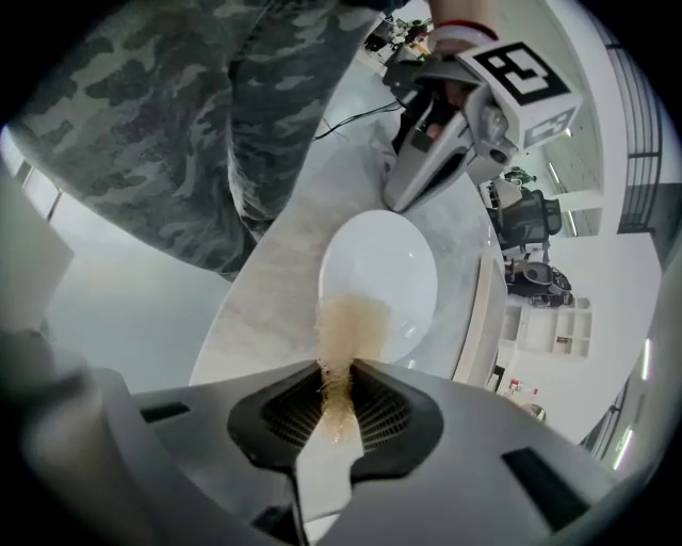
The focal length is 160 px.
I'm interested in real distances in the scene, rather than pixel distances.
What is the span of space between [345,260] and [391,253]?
0.065 meters

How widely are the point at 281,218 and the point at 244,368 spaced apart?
0.430 feet

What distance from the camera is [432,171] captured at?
0.359 feet

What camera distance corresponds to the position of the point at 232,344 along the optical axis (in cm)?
10.3

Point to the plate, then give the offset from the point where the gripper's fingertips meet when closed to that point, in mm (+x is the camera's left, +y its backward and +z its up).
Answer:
(389,266), offset (-63, -75, 66)

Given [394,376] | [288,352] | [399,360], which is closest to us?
[394,376]

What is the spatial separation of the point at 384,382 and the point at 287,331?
87mm

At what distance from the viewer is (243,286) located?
11.4cm

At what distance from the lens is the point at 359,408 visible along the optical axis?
9.1 cm

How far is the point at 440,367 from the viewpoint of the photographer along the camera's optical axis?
0.226 metres

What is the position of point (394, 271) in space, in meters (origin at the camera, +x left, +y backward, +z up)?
(-0.064, -0.185, 0.007)

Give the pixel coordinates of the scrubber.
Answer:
[348,328]

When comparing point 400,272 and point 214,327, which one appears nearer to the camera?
point 214,327

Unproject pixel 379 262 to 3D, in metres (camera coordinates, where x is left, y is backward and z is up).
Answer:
(-0.043, -0.175, 0.016)

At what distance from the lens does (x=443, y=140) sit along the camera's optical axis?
0.087 m

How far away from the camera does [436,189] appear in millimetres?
135

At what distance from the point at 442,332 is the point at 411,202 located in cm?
21.5

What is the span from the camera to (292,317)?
0.130 m

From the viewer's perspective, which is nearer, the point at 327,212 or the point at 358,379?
the point at 358,379
